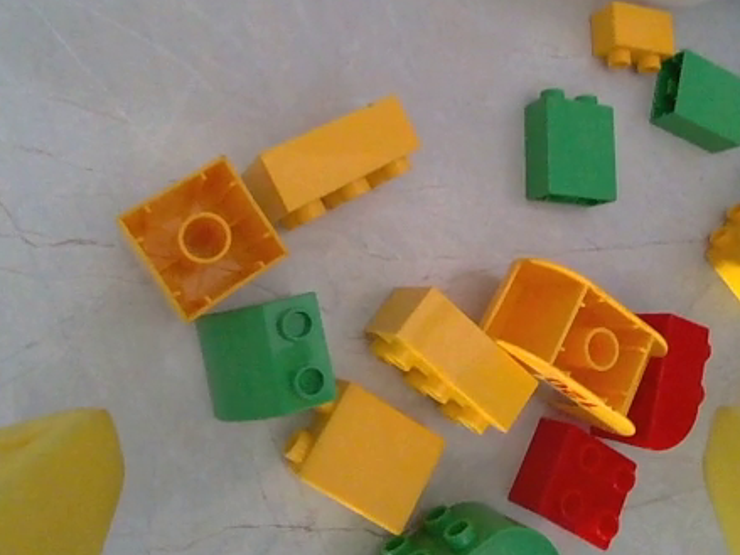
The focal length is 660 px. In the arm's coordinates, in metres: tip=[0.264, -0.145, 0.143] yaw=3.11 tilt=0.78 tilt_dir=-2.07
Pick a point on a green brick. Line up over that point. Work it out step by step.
Green brick: at (265, 351)
Where the gripper would land: (261, 396)
Error right in the image: about 0.000 m
Error up in the image: about 0.012 m
Image right, in the arm's axes = (cos(yaw), sin(yaw)) = (cos(3.11), sin(3.11)) = (-1.000, 0.032)
Image up, in the arm's axes = (-sin(yaw), cos(yaw)) = (-0.032, -1.000)
Move = error right * image right + error up * image up = 0.000 * (-1.000, 0.032) + 0.012 * (-0.032, -1.000) = (0.000, -0.012) m
New position = tip + move = (0.264, -0.145) + (0.000, -0.012) = (0.264, -0.157) m
Length of the move = sqrt(0.000^2 + (-0.012)^2) = 0.012 m
Lined up to begin with (within 0.02 m)? 0.012 < 0.02, so yes
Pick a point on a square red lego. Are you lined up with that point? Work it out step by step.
Square red lego: at (572, 481)
Where the gripper would land: (261, 396)
Error right in the image: about 0.106 m
Error up in the image: about -0.032 m
Image right, in the arm's axes = (cos(yaw), sin(yaw)) = (cos(3.11), sin(3.11)) = (-1.000, 0.032)
Image up, in the arm's axes = (-sin(yaw), cos(yaw)) = (-0.032, -1.000)
Move = error right * image right + error up * image up = 0.106 * (-1.000, 0.032) + (-0.032) * (-0.032, -1.000) = (-0.105, 0.035) m
New position = tip + move = (0.264, -0.145) + (-0.105, 0.035) = (0.159, -0.110) m
Length of the move = sqrt((-0.105)^2 + 0.035^2) = 0.111 m
Lined up (within 0.02 m)? 0.111 >= 0.02, so no
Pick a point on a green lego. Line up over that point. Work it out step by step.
Green lego: at (568, 132)
Where the gripper would land: (261, 396)
Error right in the image: about 0.113 m
Error up in the image: about 0.092 m
Image right, in the arm's axes = (cos(yaw), sin(yaw)) = (cos(3.11), sin(3.11)) = (-1.000, 0.032)
Image up, in the arm's axes = (-sin(yaw), cos(yaw)) = (-0.032, -1.000)
Move = error right * image right + error up * image up = 0.113 * (-1.000, 0.032) + 0.092 * (-0.032, -1.000) = (-0.116, -0.088) m
New position = tip + move = (0.264, -0.145) + (-0.116, -0.088) = (0.148, -0.233) m
Length of the move = sqrt((-0.116)^2 + (-0.088)^2) = 0.146 m
Lined up to begin with (within 0.02 m)? 0.146 >= 0.02, so no
